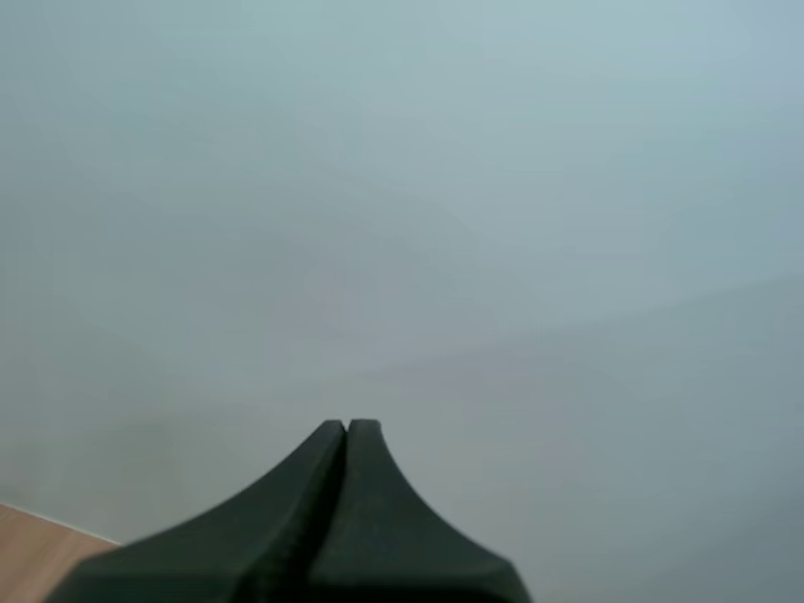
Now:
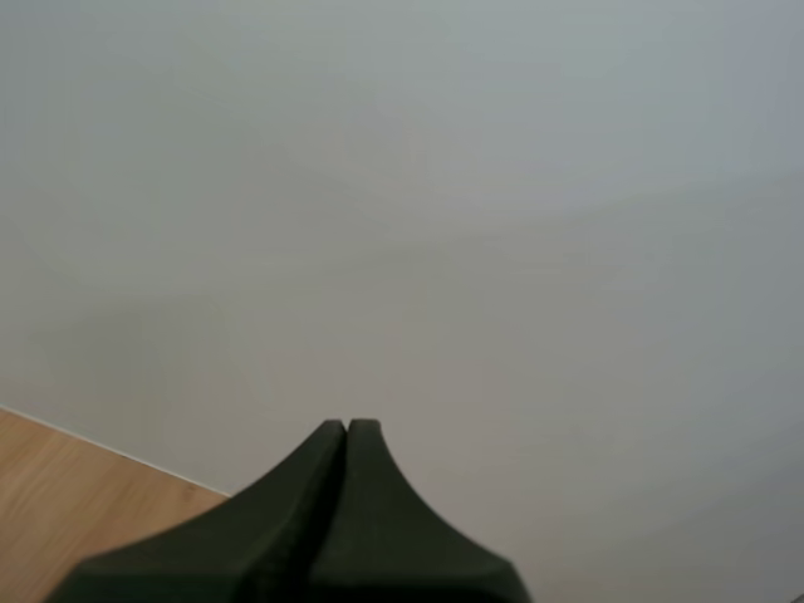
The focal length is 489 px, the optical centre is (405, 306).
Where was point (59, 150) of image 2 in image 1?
[89, 302]
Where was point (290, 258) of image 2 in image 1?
[281, 380]
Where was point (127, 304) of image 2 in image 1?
[143, 420]
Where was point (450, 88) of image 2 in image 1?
[400, 252]
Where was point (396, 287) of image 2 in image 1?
[370, 400]
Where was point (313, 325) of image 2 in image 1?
[302, 433]
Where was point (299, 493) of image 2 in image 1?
on the gripper
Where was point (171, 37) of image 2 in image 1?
[179, 220]
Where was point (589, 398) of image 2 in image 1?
[544, 486]
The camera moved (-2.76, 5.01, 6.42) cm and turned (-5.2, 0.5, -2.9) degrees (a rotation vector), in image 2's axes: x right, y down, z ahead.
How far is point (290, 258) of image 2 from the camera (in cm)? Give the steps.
In image 1: (281, 380)
Lens distortion: small
Corrected for the turn = (281, 380) rotated by (5.2, -0.5, 2.9) degrees = (275, 329)
Disparity in y = 329 − 258 = 71 px
Pixels from centre = 329 − 306 = 23 px
Depth = (focal length × move down − pixels from centre × move ahead) / disparity = (489 × 5.01 − 23 × 6.42) / 71 = (2449.89 − 147.66) / 71 = 2302.23 / 71 = 32.4 cm
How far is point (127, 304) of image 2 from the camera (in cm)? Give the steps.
In image 1: (143, 420)
Lens distortion: small
Corrected for the turn = (143, 420) rotated by (5.2, -0.5, 2.9) degrees = (137, 361)
Disparity in y = 361 − 304 = 57 px
Pixels from centre = 361 − 306 = 55 px
Depth = (focal length × move down − pixels from centre × move ahead) / disparity = (489 × 5.01 − 55 × 6.42) / 57 = (2449.89 − 353.1) / 57 = 2096.79 / 57 = 36.8 cm
